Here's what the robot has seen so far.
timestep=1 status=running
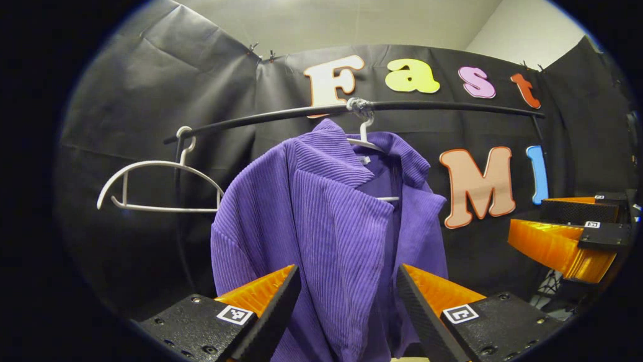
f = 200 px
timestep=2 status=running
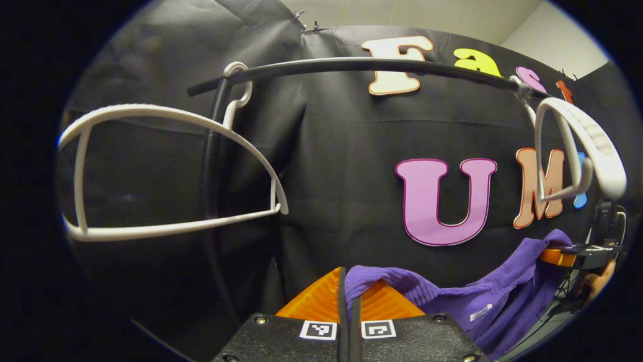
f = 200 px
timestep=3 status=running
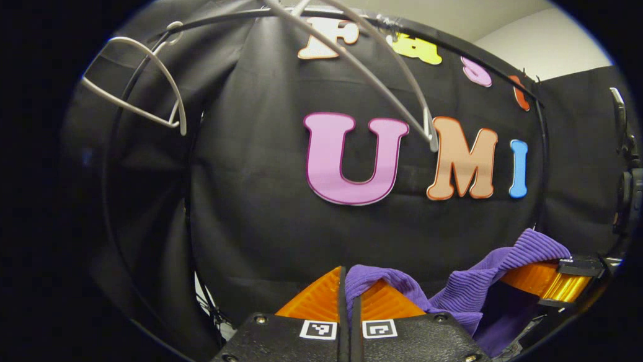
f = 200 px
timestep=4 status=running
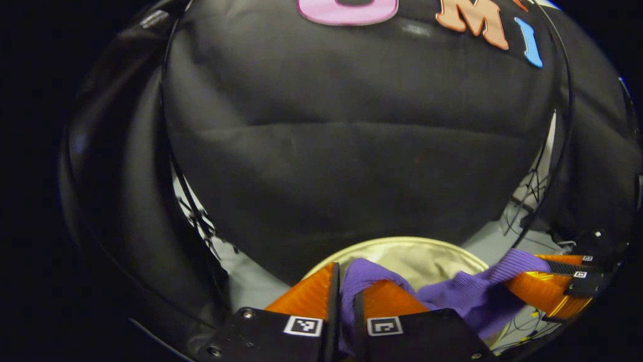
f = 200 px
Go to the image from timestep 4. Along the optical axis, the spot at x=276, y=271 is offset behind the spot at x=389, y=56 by 27.8 centimetres.
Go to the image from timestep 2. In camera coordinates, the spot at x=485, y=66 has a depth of 43.4 centimetres.
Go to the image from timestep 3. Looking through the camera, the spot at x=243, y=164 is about 50.9 centimetres away.
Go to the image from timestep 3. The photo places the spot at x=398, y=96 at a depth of 52.0 centimetres.
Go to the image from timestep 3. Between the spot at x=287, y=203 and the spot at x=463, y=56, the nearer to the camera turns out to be the spot at x=463, y=56.
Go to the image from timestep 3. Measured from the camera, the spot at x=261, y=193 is 50.9 centimetres away.
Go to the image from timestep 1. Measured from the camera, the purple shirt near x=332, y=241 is 17.1 centimetres away.
